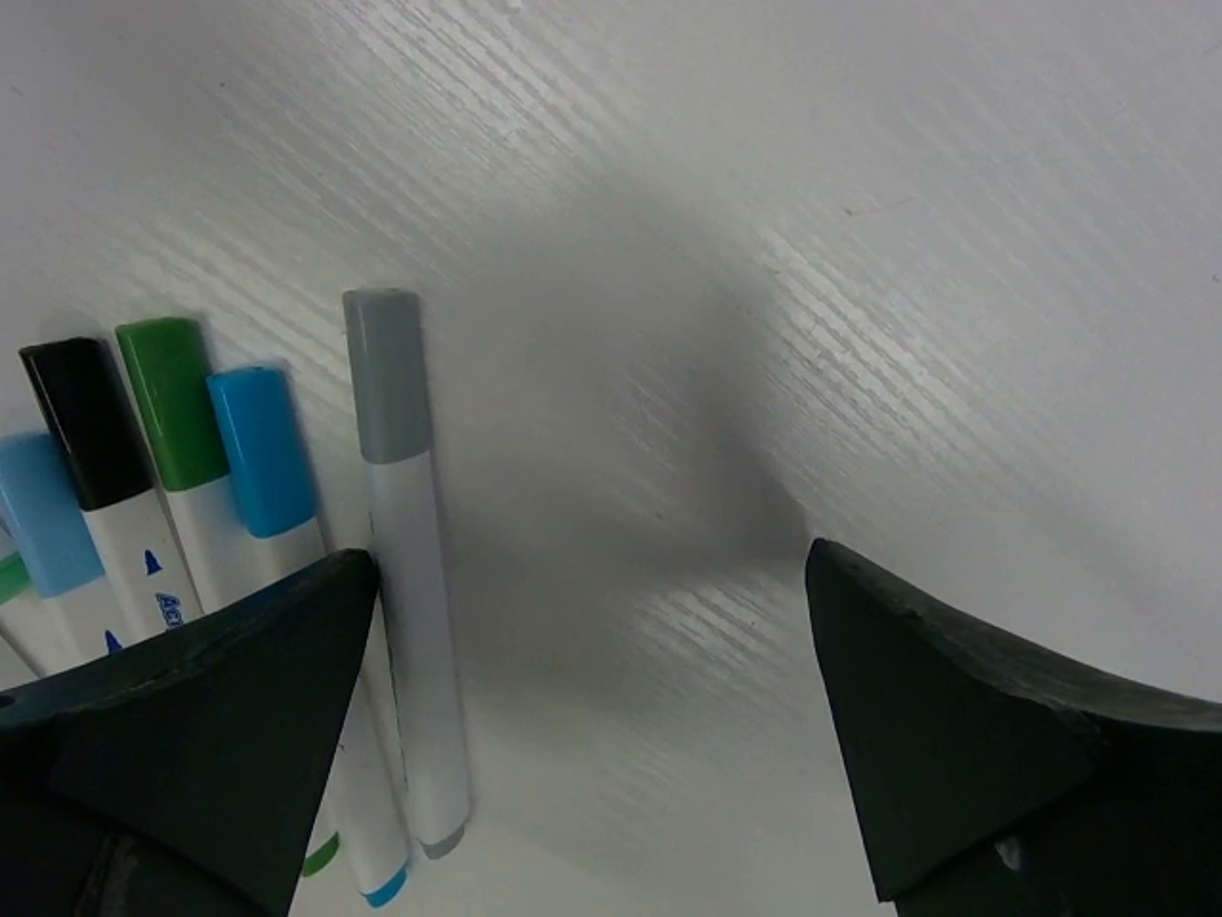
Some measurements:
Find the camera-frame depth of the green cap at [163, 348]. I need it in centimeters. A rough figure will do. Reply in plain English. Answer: Relative to the camera, the green cap at [163, 348] sits at a depth of 13 cm.
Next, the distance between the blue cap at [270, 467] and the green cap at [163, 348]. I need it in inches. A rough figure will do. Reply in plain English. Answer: Measured in 3D, the distance from the blue cap at [270, 467] to the green cap at [163, 348] is 1 in.
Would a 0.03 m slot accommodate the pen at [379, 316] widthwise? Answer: yes
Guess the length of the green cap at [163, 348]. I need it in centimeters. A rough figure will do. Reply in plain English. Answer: The longest measurement of the green cap at [163, 348] is around 3 cm.
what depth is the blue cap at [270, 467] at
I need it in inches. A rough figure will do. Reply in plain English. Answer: The distance between the lens and the blue cap at [270, 467] is 6 in.
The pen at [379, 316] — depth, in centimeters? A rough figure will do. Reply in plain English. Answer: The camera sees the pen at [379, 316] at a depth of 13 cm.
